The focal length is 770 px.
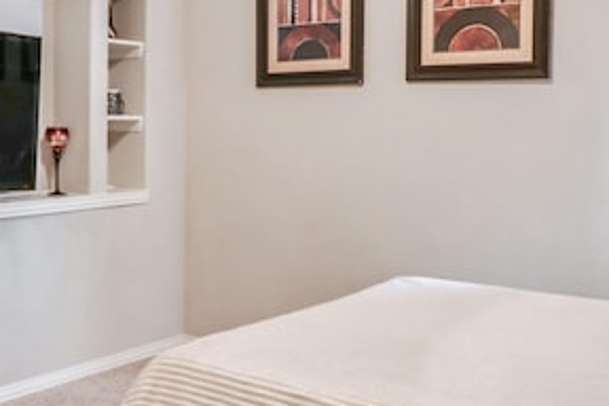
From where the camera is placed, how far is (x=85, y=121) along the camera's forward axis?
3.89 meters

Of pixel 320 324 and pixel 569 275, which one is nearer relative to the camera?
pixel 320 324

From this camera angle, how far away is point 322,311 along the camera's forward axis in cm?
236

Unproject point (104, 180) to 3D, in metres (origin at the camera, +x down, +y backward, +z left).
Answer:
(-0.12, -4.03, 1.06)

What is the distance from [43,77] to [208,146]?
994 millimetres

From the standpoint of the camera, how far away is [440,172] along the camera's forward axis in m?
3.60

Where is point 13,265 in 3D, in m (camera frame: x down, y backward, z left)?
(0.30, -3.60, 1.38)

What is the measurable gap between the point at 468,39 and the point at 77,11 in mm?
1956

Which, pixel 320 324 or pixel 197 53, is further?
pixel 197 53

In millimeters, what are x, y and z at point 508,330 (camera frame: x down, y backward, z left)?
(345, -2187, -549)

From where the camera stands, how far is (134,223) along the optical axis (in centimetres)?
420

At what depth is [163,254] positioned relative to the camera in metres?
4.41

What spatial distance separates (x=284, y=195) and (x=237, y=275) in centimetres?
56

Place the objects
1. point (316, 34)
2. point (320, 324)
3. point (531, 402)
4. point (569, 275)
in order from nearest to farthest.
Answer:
1. point (531, 402)
2. point (320, 324)
3. point (569, 275)
4. point (316, 34)

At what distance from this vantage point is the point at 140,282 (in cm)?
428

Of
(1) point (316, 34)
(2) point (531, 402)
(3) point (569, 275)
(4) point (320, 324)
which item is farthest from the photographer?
(1) point (316, 34)

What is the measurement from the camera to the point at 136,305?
14.0ft

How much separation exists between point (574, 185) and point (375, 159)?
927 millimetres

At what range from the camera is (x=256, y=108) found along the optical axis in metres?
4.17

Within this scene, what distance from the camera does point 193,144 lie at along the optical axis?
4.46 metres

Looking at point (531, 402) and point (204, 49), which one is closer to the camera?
point (531, 402)

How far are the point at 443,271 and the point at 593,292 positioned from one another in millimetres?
643

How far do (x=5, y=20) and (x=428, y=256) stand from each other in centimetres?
238
